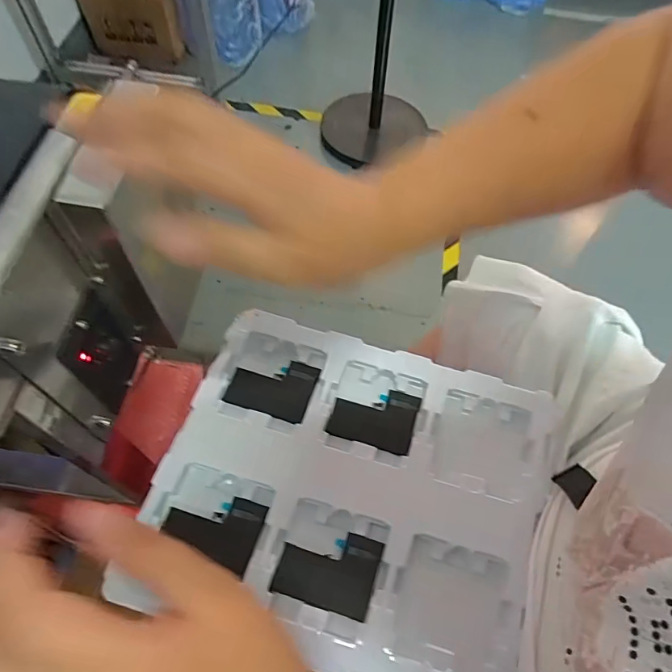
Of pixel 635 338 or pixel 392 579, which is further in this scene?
pixel 635 338

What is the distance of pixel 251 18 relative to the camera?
1.70 m

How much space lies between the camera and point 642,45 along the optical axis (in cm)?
28.1

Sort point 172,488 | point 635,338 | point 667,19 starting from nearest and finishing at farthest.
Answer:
point 667,19
point 172,488
point 635,338

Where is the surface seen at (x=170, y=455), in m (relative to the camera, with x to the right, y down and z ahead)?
(-0.140, 0.105, 0.386)

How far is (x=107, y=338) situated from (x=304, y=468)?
7.28 inches

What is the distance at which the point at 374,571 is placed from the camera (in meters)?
0.34

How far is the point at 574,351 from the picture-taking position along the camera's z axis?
1.627ft

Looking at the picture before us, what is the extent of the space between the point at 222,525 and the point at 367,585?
12.7 centimetres

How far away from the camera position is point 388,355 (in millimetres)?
451

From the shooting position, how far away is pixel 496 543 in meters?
0.35

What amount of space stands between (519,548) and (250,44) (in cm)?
184.8

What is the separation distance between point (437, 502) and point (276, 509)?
0.13 m

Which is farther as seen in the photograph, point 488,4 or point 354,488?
point 488,4

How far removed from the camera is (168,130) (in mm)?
210

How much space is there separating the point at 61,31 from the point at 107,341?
1766mm

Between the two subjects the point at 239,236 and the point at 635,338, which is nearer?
the point at 239,236

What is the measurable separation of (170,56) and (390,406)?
1678 mm

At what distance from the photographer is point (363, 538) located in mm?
356

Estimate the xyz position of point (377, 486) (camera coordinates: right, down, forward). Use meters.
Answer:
(0.036, 0.130, 0.376)

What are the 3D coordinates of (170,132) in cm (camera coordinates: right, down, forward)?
(-6.8, -8.2, 20.9)

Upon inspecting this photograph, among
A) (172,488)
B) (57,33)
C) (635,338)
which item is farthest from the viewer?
(57,33)

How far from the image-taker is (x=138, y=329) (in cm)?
42.4
